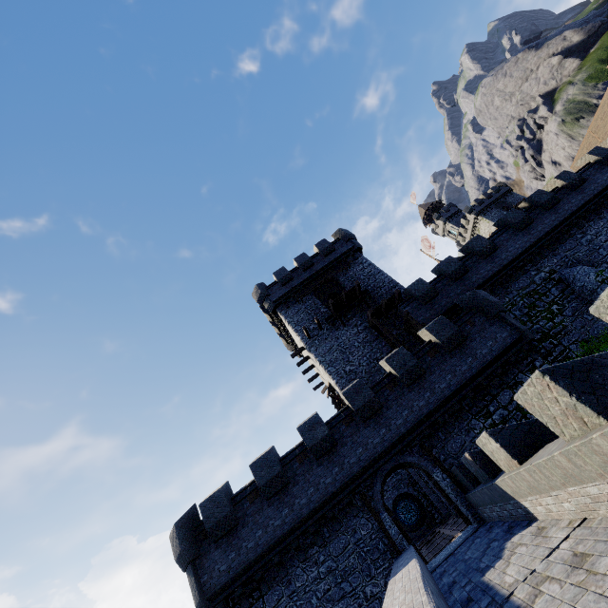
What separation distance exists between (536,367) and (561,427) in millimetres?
13077

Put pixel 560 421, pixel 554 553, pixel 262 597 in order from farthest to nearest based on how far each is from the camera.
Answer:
1. pixel 262 597
2. pixel 554 553
3. pixel 560 421

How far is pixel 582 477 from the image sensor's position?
4.90 m

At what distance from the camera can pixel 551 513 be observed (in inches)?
264

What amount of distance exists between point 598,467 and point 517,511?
5.60 m

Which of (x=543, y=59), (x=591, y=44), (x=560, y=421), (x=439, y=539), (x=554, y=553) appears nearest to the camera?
(x=560, y=421)

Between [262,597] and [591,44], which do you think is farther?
[591,44]

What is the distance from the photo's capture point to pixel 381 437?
15.2 metres

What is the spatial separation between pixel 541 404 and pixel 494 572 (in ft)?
15.3

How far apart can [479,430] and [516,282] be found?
1224cm

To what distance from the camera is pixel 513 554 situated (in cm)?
695

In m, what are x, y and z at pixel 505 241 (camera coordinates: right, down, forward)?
(15.38, -4.74, 23.16)

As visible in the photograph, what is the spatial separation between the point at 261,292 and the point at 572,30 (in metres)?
104

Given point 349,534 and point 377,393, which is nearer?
point 349,534

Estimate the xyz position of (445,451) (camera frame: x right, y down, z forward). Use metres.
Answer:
(6.75, 7.07, 14.54)

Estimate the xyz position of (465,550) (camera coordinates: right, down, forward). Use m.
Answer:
(5.77, 8.77, 10.82)

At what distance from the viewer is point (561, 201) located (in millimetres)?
23922

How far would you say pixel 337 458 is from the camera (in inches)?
596

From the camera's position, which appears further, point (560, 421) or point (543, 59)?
point (543, 59)

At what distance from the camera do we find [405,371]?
16.2 meters

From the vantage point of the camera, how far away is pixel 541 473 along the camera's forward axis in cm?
600

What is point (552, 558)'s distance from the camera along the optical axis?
5238 mm

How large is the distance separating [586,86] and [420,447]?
9527cm
